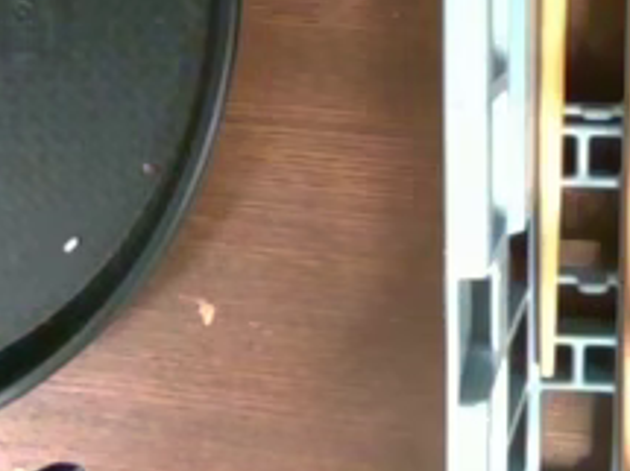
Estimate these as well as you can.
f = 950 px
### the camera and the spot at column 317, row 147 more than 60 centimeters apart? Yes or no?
no

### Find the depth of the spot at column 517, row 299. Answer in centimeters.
I'd say 26.8 centimeters.

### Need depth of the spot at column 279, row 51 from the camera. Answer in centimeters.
31.6 centimeters from the camera.

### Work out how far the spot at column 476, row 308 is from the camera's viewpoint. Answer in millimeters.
Around 221 millimeters.

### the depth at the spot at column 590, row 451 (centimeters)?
About 31.8 centimeters from the camera.

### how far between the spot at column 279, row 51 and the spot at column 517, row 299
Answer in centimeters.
About 11.4 centimeters.

